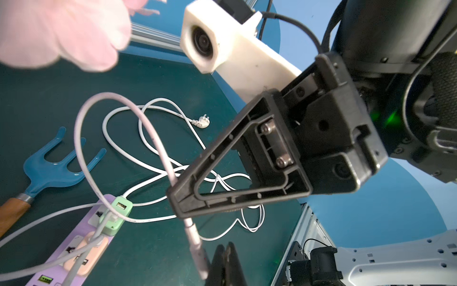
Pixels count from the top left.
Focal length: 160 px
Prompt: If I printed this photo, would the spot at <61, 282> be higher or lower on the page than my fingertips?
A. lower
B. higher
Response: A

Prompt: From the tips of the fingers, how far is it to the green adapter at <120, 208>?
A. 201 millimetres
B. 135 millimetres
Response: A

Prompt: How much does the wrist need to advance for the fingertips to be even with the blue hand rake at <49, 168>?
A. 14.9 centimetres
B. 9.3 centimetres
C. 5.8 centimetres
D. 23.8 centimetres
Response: A

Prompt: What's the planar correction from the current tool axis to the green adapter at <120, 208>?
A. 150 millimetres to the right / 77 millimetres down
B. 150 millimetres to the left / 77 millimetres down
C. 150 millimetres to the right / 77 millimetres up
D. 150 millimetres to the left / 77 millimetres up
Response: B

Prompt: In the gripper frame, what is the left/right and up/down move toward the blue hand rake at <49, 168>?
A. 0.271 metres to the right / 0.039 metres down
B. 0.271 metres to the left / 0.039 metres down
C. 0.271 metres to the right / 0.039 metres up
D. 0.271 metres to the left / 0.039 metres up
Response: B

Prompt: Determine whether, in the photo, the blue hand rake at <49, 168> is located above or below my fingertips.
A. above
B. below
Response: A

